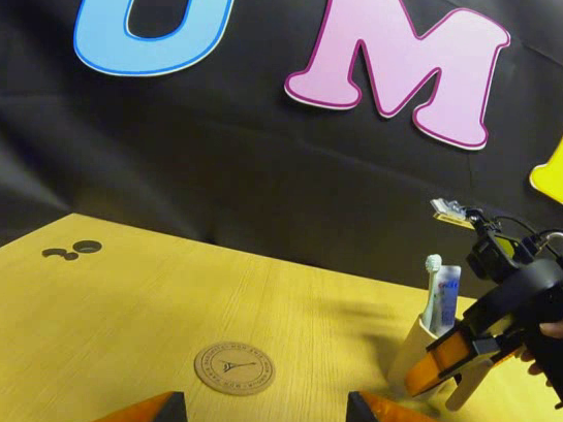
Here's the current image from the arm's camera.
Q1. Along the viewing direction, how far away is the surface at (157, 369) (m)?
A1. 0.287 meters

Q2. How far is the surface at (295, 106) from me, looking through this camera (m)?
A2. 0.508 meters

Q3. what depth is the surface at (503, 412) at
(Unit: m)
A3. 0.281 meters

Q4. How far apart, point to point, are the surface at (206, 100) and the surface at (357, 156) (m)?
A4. 0.271 meters

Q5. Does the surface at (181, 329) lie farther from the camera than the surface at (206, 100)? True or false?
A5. false

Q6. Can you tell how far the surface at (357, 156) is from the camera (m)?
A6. 0.546 meters

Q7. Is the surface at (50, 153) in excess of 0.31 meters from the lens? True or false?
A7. true

